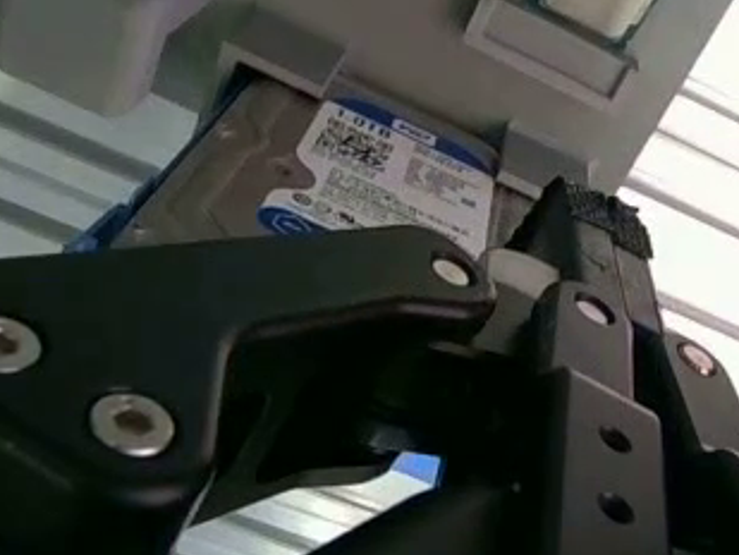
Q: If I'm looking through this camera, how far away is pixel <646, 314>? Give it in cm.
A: 13.0
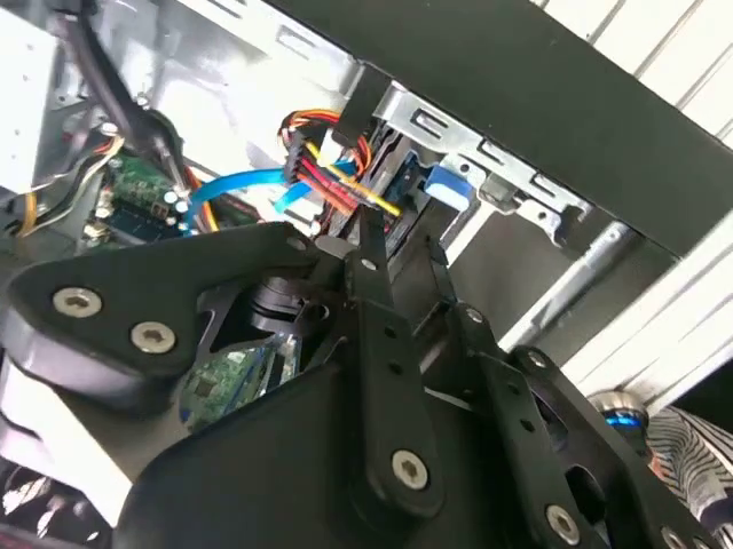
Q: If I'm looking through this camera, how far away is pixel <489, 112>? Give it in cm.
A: 13.7
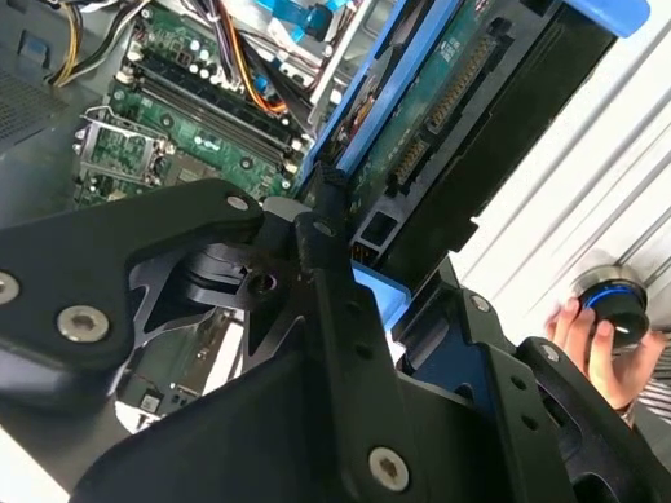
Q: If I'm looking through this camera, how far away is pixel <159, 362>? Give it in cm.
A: 43.6
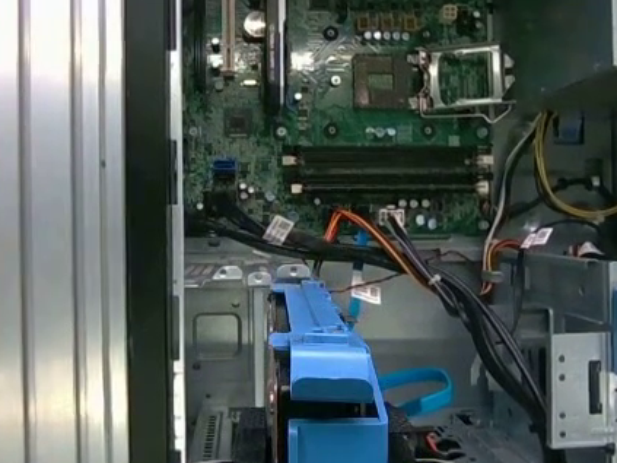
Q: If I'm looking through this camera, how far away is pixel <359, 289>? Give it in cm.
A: 39.8
